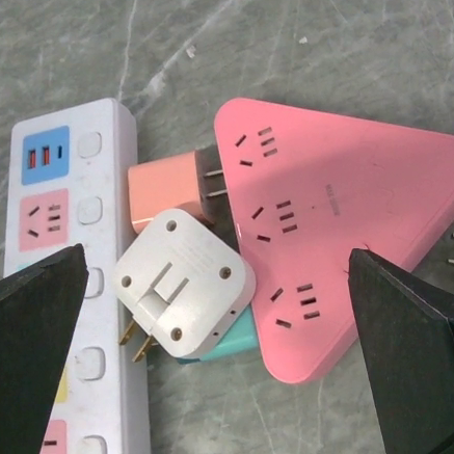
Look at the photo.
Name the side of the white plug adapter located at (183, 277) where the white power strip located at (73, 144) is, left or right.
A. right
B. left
B
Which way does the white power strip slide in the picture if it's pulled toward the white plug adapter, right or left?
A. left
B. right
B
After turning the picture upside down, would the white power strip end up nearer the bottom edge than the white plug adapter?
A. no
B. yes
B
